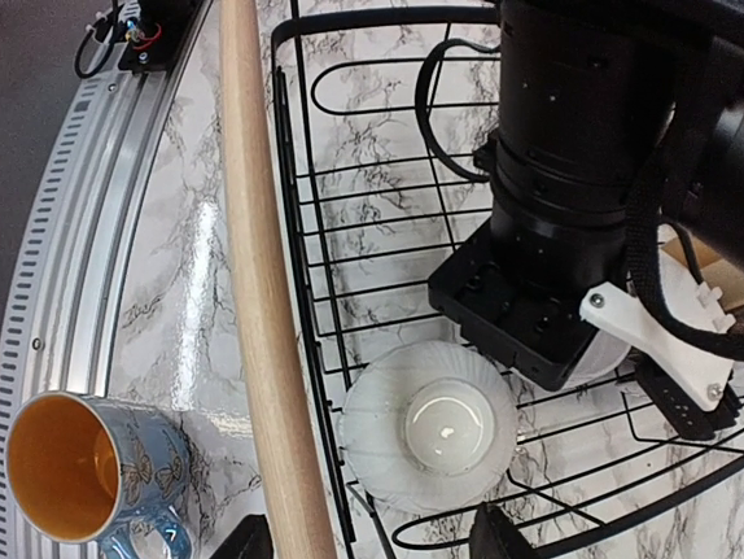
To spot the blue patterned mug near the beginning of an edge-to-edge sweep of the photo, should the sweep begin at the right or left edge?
left
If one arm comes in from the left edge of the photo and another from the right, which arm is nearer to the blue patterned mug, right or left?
left
